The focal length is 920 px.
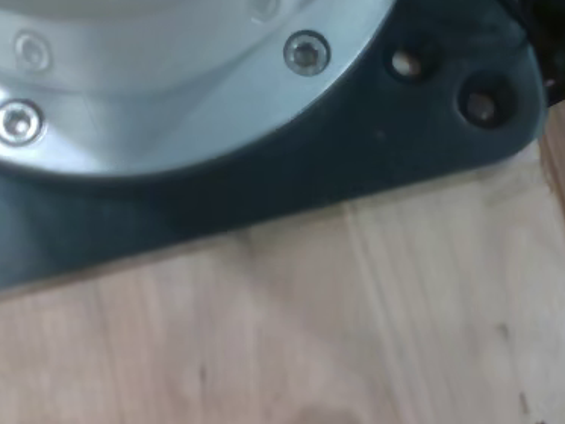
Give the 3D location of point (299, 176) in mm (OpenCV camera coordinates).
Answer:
(3, -6, 166)

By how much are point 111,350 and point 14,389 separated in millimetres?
19

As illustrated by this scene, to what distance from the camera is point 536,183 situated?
18.8cm

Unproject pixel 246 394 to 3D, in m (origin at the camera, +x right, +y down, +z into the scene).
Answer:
(-0.007, 0.035, 0.179)

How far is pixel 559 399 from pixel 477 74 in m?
0.07

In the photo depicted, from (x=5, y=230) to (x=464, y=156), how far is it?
0.295ft

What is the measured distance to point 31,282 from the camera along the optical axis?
175 mm

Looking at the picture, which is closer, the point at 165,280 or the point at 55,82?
the point at 55,82

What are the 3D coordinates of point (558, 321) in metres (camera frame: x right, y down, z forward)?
(0.055, 0.022, 0.185)

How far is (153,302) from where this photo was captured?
0.18 meters

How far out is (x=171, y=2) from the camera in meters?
0.10

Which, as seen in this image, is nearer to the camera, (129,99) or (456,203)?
(129,99)

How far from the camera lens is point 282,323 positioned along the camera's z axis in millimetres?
181

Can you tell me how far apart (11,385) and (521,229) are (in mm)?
104

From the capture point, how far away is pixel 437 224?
185 millimetres

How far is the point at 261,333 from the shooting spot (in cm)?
18.0

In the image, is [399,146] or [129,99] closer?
[129,99]

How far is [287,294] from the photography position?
0.18m

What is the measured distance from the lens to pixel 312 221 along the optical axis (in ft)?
0.60

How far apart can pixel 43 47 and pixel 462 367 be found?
0.11 meters

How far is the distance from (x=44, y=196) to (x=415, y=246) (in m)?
0.07
